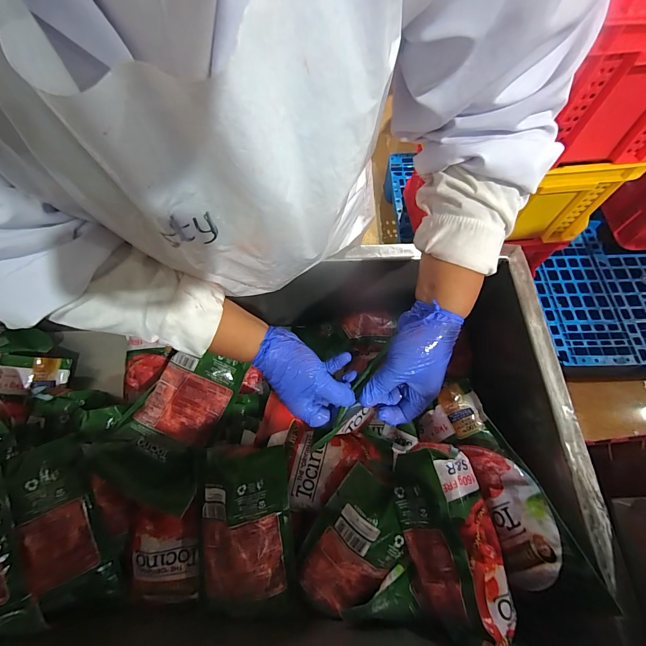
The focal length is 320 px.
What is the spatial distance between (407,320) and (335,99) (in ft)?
0.714

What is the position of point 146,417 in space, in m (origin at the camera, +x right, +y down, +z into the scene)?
(-0.255, 0.137, 0.465)

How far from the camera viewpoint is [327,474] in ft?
1.493

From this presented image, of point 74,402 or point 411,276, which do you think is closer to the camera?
point 411,276

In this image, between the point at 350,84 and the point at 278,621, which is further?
the point at 278,621

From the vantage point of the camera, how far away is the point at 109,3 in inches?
5.04

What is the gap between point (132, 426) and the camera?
1.523ft

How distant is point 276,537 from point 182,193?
1.479ft

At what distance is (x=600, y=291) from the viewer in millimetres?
1119

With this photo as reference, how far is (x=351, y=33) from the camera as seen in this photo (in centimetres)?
14.7

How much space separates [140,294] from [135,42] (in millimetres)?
172

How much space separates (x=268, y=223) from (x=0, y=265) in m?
0.189

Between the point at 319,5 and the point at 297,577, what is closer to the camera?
the point at 319,5

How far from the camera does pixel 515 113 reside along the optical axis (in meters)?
0.250

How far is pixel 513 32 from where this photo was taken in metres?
0.194

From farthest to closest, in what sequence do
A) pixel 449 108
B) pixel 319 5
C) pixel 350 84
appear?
pixel 449 108, pixel 350 84, pixel 319 5

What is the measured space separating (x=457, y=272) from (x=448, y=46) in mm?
169

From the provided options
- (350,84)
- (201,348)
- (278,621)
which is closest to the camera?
(350,84)

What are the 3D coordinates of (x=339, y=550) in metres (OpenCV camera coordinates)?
(0.022, 0.294, 0.416)

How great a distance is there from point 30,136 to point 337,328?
1.530ft

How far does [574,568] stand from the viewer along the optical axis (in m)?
0.336

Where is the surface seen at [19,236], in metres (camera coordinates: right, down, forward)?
(-0.198, -0.056, 0.210)

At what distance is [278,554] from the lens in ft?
1.436
